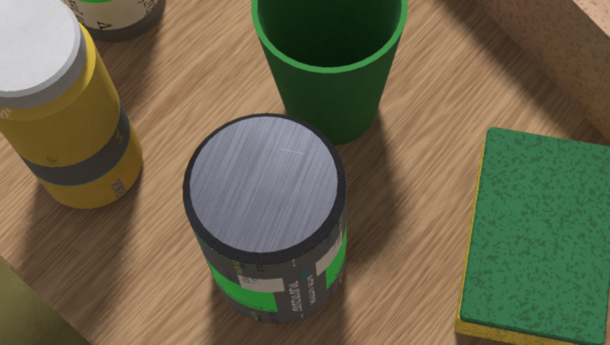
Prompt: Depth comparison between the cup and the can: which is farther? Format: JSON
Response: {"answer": "cup"}

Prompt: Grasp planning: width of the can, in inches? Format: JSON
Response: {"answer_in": 2.8}

